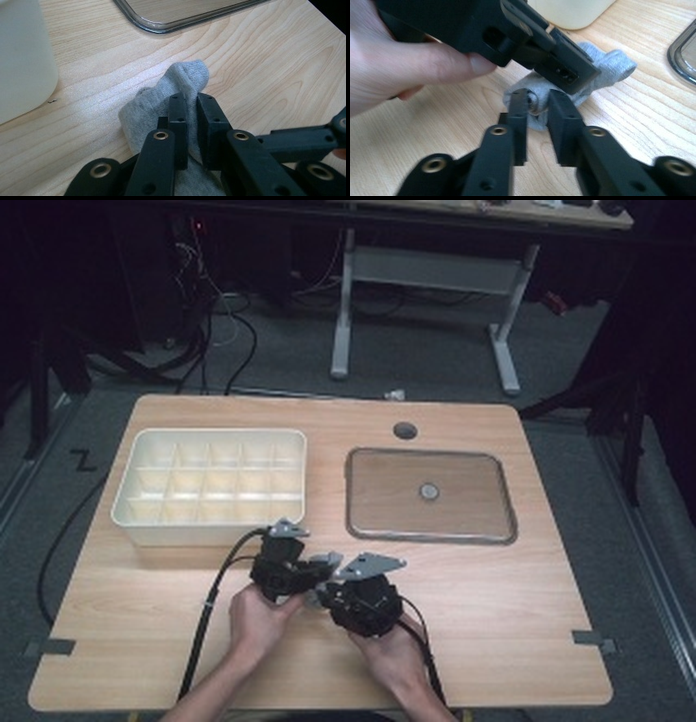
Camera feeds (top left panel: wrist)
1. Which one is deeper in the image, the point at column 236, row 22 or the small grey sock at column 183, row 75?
The point at column 236, row 22
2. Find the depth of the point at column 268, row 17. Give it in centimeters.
Approx. 26.2 cm
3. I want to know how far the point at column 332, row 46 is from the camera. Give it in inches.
Approx. 11.7 in
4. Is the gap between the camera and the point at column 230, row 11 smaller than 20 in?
Yep
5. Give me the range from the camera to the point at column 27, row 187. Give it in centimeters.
Approx. 9.1 cm
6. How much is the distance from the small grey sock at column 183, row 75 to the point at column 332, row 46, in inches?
Approx. 13.6 in
